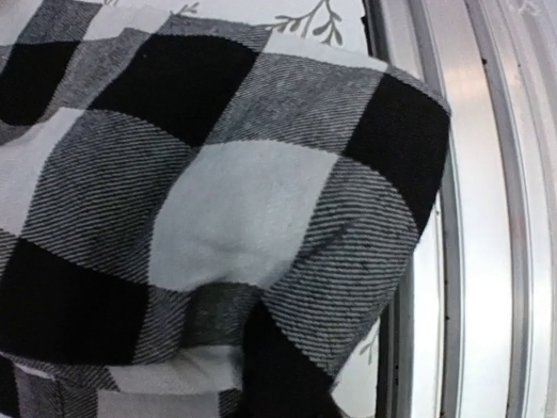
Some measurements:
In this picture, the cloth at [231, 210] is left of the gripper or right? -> left
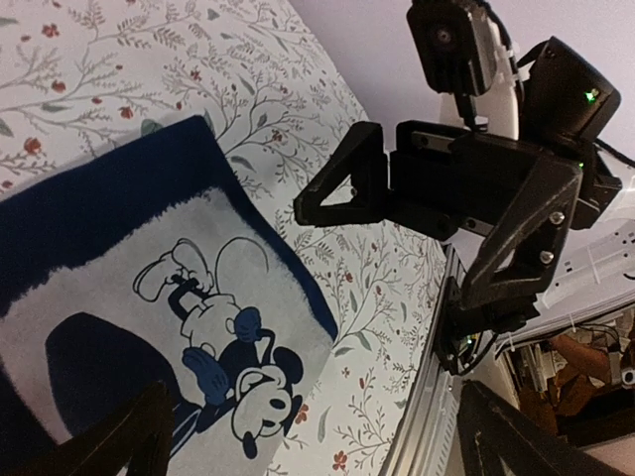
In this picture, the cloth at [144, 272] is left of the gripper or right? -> left
